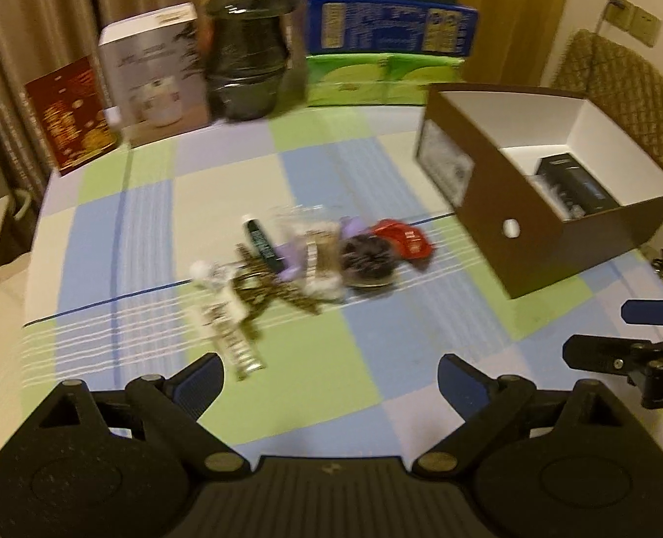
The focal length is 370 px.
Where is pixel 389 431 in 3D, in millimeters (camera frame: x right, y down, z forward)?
(45, 125, 258)

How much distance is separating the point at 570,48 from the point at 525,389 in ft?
3.341

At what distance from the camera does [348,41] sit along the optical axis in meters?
0.450

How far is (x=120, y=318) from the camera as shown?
0.304 metres

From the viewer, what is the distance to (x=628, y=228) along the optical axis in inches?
12.37

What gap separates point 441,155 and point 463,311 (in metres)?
0.184

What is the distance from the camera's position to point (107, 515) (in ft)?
0.130

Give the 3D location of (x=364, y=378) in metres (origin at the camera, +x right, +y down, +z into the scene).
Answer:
(0.026, 0.089, 0.286)

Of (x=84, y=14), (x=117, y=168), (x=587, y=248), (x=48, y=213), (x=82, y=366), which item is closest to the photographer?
(x=82, y=366)

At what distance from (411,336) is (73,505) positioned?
0.294 meters

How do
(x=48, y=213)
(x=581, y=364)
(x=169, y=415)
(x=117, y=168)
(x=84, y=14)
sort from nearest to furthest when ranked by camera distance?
(x=169, y=415) < (x=581, y=364) < (x=48, y=213) < (x=117, y=168) < (x=84, y=14)

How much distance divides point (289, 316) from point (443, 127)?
26.3 centimetres

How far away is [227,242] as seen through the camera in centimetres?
36.4

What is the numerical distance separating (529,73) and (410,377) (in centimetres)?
99.0

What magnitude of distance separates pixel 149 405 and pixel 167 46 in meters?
0.458

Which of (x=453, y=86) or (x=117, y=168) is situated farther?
(x=117, y=168)

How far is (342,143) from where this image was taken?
474 mm

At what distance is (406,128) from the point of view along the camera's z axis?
1.670 ft

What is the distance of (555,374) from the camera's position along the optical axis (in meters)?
0.285

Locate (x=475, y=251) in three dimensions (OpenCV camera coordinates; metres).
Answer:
(0.156, -0.019, 0.375)

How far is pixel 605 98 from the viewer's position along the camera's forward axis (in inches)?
25.27

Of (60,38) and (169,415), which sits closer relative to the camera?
(169,415)

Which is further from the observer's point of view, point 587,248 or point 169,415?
point 587,248
